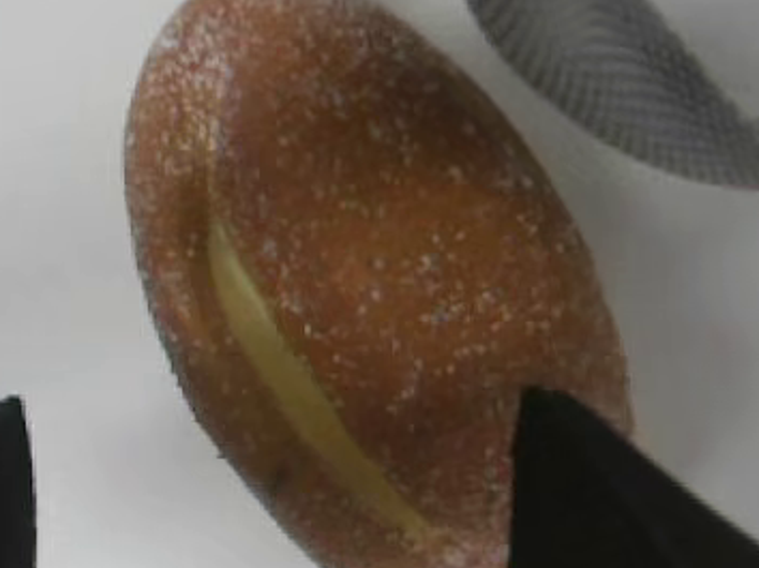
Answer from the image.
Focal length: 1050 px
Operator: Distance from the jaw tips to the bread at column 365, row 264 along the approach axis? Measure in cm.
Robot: The gripper's remaining advance to be level with the bread at column 365, row 264 is 3.3 cm.
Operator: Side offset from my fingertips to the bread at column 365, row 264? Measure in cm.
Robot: The horizontal offset in the image from the tool tip to the bread at column 365, row 264 is 1.4 cm to the right.
